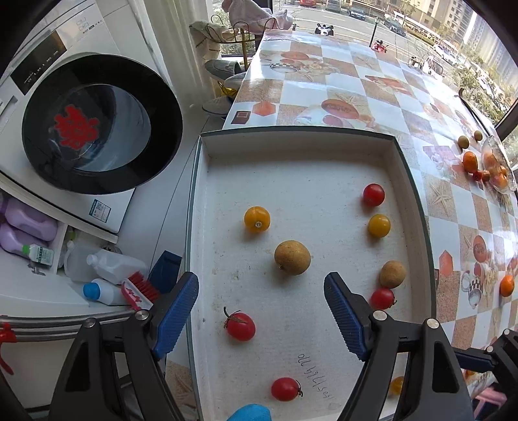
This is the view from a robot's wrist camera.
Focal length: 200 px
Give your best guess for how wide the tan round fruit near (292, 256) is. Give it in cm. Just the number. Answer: 2.9
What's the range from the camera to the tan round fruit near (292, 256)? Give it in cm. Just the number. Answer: 14.5
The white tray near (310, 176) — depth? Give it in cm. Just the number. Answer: 19.2
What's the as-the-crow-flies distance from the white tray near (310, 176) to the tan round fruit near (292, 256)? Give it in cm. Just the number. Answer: 8.9
